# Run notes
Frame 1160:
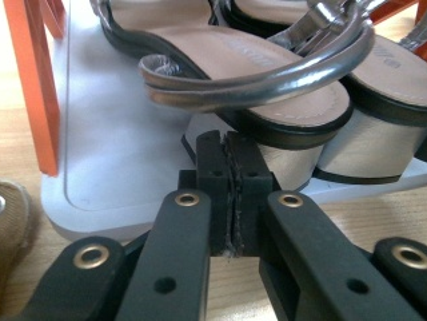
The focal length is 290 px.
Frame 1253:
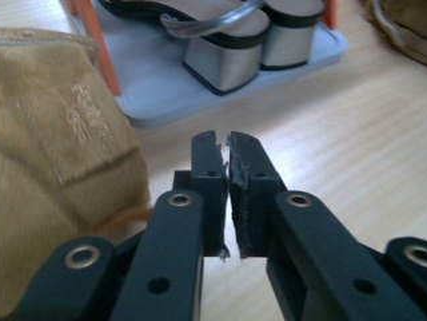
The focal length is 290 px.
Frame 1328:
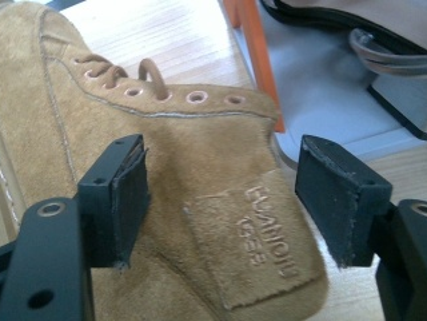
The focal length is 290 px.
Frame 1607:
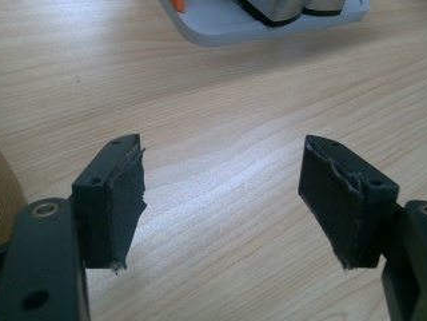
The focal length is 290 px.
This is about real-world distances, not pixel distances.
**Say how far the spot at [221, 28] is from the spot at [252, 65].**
Roughly 4.1cm.

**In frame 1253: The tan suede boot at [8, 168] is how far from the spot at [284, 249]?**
roughly 10.3cm

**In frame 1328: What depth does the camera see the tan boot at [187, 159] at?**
10.3cm, roughly.

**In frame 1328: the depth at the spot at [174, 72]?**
About 25.1cm from the camera.

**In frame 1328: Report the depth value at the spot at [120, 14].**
About 30.5cm from the camera.

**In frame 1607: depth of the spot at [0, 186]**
About 11.5cm from the camera.

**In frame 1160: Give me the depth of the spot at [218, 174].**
It's roughly 8.2cm from the lens.

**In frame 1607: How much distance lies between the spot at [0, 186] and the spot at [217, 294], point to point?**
Just about 11.4cm.

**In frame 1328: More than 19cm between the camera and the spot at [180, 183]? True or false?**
false

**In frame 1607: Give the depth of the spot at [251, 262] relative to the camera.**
Roughly 16.7cm.

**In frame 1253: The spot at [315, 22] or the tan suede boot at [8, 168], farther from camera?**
The more distant is the spot at [315, 22].

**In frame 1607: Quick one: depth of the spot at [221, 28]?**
It's 24.6cm away.

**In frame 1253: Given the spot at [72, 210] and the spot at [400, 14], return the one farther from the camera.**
The spot at [400, 14] sits farther back.

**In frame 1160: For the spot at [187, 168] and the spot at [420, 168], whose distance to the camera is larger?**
Looks like the spot at [420, 168].

